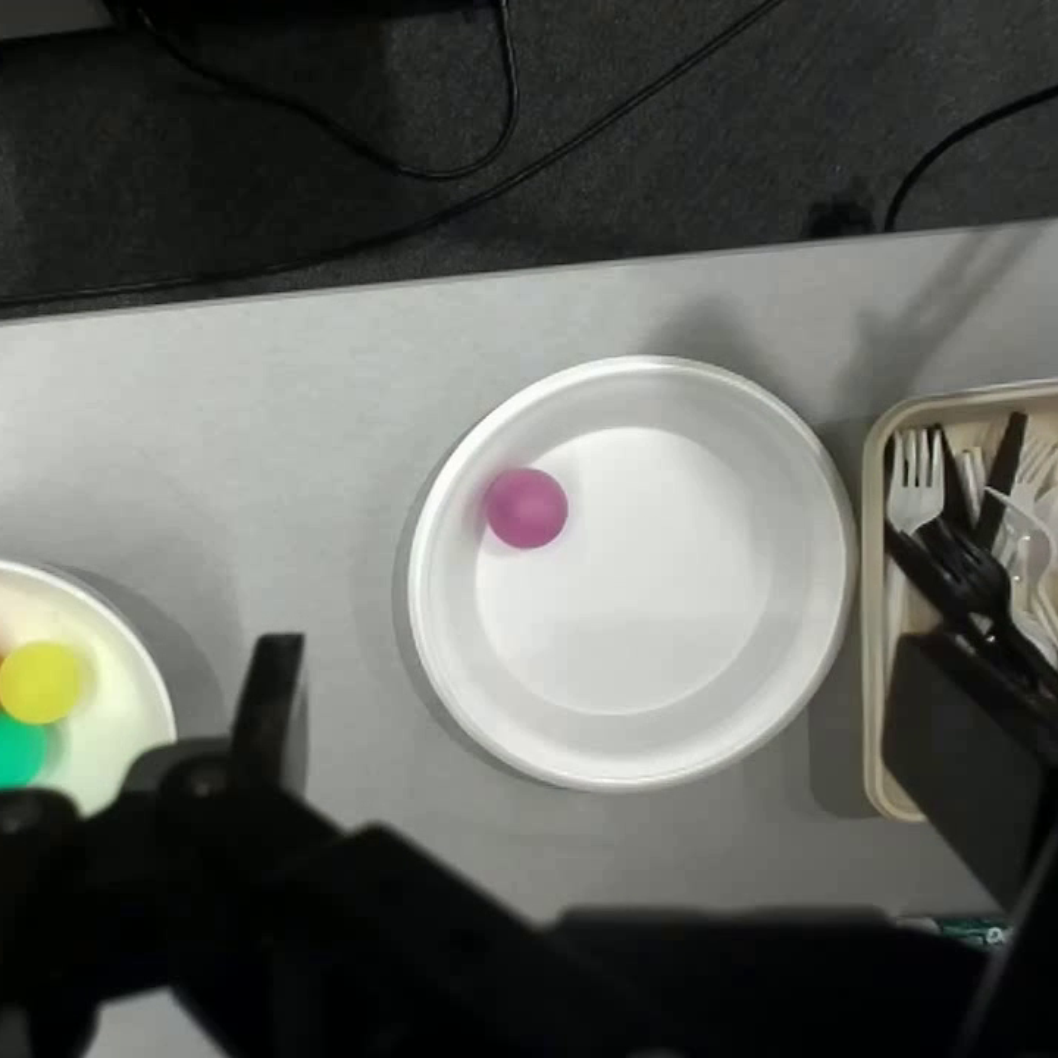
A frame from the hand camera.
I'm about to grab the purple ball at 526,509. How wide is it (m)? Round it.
Best guess: 0.04m.
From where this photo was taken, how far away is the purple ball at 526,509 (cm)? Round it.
51cm.
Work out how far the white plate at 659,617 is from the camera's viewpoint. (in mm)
Maybe 566mm.
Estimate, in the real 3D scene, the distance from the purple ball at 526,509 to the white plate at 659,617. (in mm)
I'd say 108mm.
